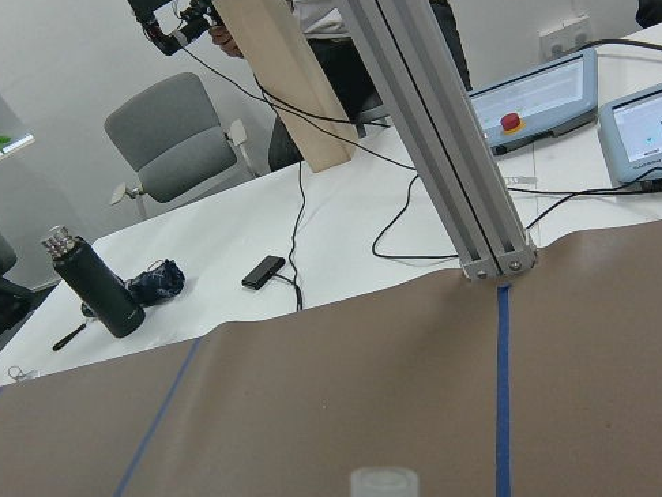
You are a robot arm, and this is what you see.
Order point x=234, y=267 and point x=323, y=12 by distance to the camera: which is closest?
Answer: Point x=234, y=267, it seems.
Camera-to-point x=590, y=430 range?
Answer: Depth: 17.2 in.
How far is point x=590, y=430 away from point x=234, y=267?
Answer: Around 32.1 in, point to point.
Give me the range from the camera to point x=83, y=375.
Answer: 34.6 in or so.
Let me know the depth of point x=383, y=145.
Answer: Maybe 50.2 in.
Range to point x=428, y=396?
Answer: Around 21.1 in.
